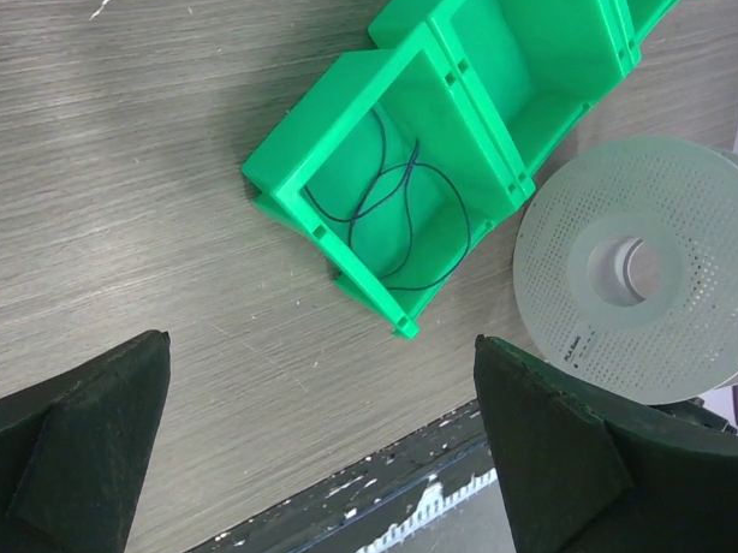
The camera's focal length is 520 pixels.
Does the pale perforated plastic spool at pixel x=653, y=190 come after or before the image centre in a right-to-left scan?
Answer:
before
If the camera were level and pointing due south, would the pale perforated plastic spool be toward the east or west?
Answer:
west
